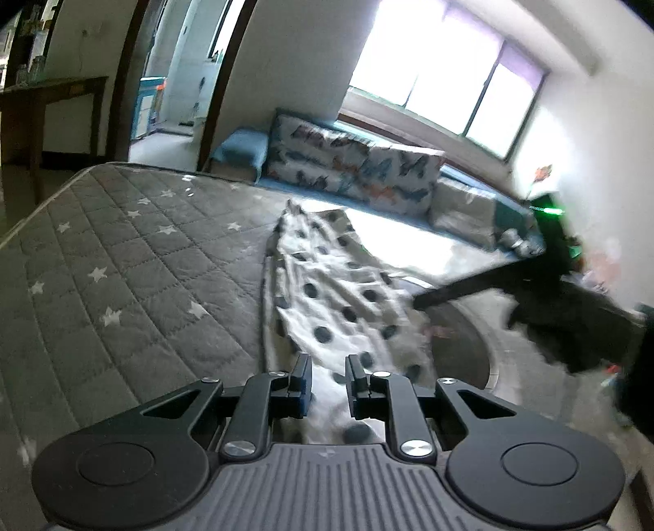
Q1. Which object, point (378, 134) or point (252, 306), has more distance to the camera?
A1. point (378, 134)

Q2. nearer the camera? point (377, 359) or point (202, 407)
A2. point (202, 407)

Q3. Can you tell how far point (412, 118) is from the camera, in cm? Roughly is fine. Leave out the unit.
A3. 248

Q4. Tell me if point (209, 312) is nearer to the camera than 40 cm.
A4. Yes

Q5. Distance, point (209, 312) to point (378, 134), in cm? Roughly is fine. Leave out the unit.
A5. 219

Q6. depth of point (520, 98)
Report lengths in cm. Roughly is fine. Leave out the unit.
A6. 243

